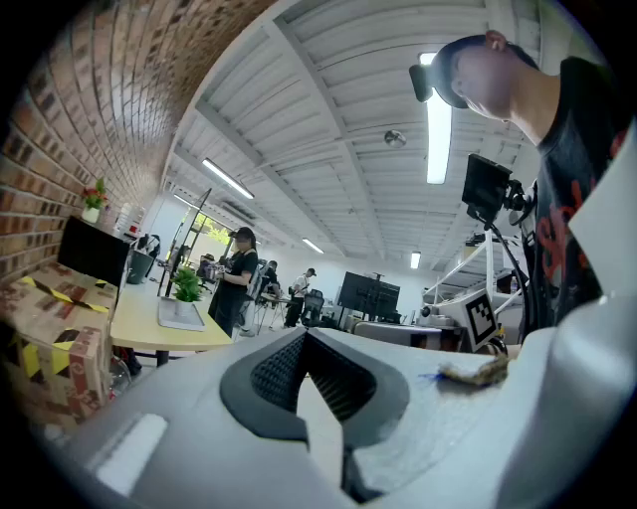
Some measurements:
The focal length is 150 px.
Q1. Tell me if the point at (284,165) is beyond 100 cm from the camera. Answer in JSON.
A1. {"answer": true}

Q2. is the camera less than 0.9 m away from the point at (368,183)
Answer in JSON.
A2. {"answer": false}

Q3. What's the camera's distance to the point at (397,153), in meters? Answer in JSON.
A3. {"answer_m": 1.56}

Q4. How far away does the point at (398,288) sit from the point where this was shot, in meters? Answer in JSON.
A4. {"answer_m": 2.95}

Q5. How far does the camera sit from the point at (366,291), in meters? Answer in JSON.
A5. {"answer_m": 2.86}

